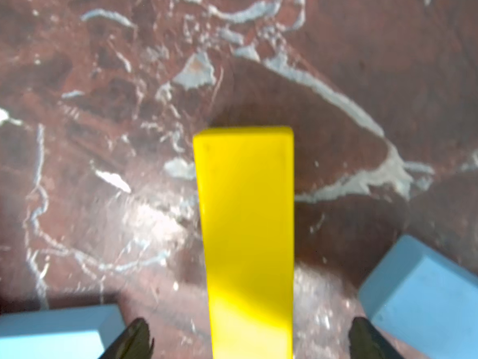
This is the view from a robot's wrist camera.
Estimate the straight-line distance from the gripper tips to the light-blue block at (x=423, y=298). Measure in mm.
~57 millimeters
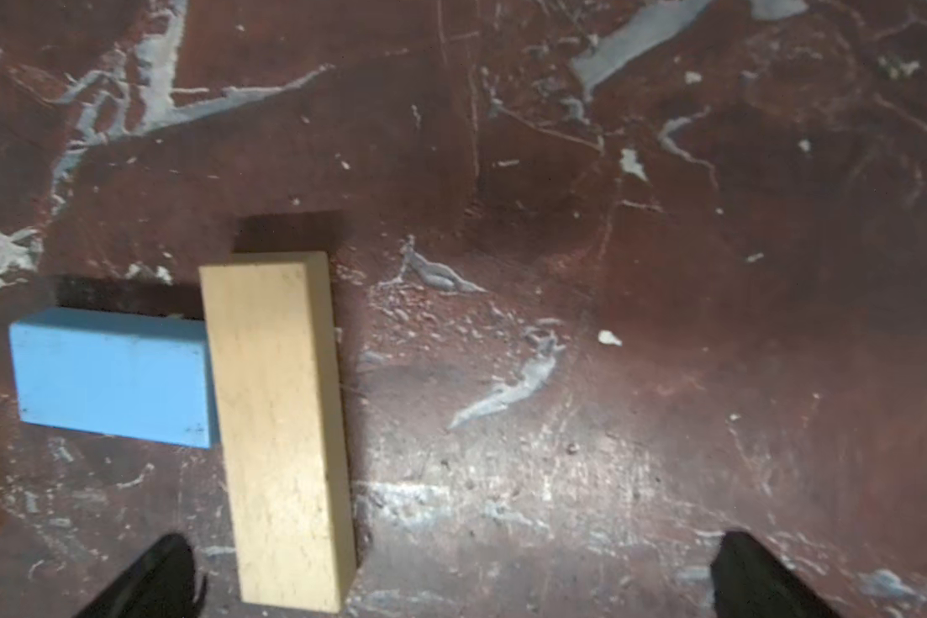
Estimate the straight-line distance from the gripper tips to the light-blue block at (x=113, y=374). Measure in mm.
~110 millimeters
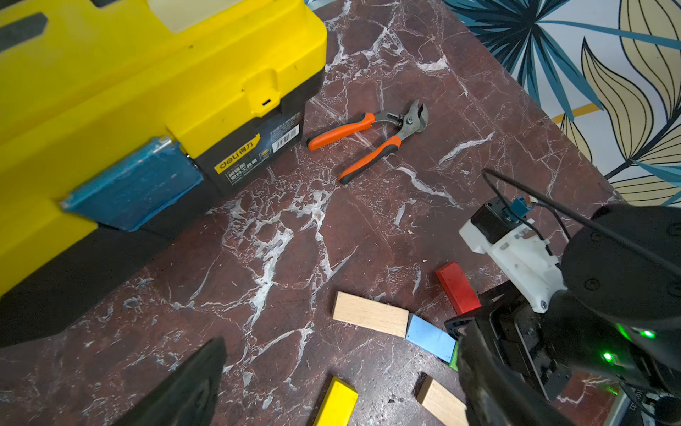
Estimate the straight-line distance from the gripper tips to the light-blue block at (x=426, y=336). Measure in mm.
~235 millimeters
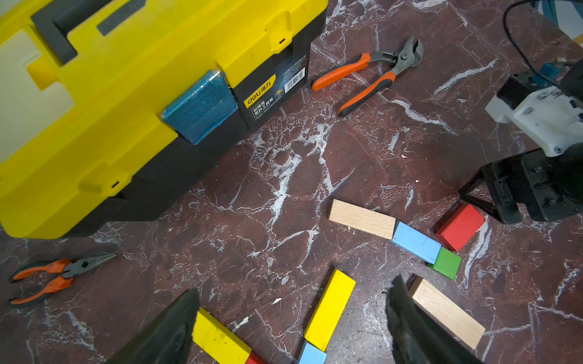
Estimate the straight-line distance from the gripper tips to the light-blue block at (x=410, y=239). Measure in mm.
~250 millimeters
